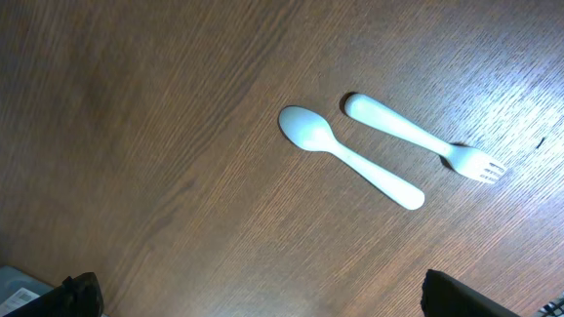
gripper lateral delta to the fork at 469,161 - right 19 centimetres
measured depth of the spoon at 305,127 - 28 centimetres
the spoon at 305,127 side-to-side offset - right 4 centimetres
